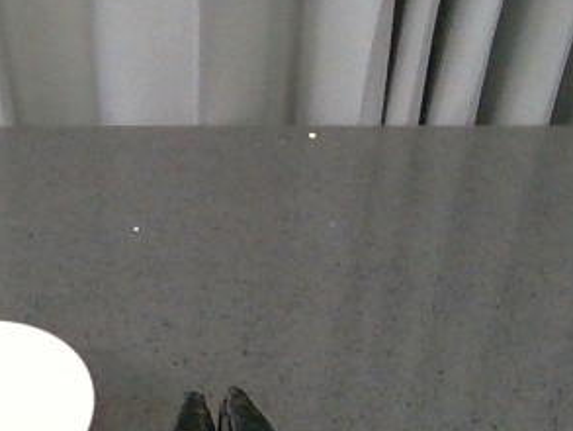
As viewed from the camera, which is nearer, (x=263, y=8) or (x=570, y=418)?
(x=570, y=418)

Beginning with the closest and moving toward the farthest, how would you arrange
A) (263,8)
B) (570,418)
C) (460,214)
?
(570,418), (460,214), (263,8)

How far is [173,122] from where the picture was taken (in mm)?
717

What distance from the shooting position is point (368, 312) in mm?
505

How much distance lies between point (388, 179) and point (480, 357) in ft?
0.724

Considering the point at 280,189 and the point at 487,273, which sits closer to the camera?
the point at 487,273

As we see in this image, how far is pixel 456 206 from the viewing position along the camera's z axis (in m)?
0.632

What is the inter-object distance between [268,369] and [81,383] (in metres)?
0.118

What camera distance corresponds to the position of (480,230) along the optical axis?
60.2 centimetres

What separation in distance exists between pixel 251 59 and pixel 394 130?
15.2cm

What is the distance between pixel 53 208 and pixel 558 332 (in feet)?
1.179

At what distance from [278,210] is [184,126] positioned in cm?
16.7

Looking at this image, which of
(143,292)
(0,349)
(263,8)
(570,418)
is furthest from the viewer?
(263,8)

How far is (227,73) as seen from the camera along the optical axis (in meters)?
0.703

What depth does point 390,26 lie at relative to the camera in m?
0.684

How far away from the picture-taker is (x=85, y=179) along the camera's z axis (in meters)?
0.629

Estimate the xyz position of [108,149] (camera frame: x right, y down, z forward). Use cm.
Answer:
(-15.8, -5.9, 68.1)

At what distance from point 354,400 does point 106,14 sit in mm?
404

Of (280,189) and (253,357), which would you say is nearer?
(253,357)

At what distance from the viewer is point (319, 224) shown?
59.3 centimetres

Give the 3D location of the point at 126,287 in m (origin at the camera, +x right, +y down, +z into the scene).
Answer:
(-0.106, 0.047, 0.504)

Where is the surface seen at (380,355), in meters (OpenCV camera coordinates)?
(0.053, 0.082, 0.470)

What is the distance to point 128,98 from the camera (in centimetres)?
70.5
